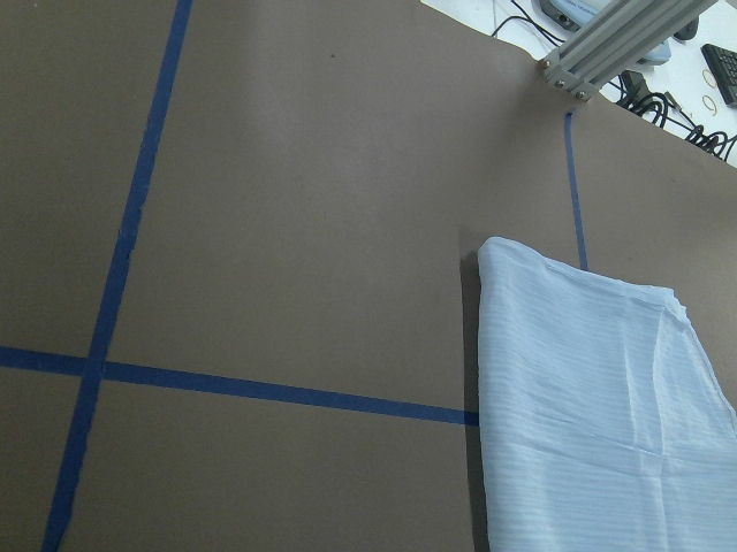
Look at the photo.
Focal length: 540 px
**Question:** Please determine how far apart the surface at (525, 358) and the surface at (235, 113) are. Answer in inches. Spell it out.
**Answer:** twelve inches

**Question:** For this image, is the camera closer to the surface at (63, 253) or not, when compared with the surface at (525, 358)?
**Answer:** yes

**Question:** If I drew a straight line from the surface at (197, 359) to the surface at (483, 263), how long would it be? Answer in inches. Spell it out.
**Answer:** ten inches

**Question:** At what distance from the camera does the surface at (483, 263) appear? Answer in inches. Spell it out.
**Answer:** eighteen inches

**Question:** Distance of the surface at (356, 110) from the lens? Answer in inches. Spell it out.
**Answer:** seventeen inches

**Question:** Which one is less deep in the scene, the surface at (235, 113) or the surface at (197, 359)?
**Answer:** the surface at (197, 359)

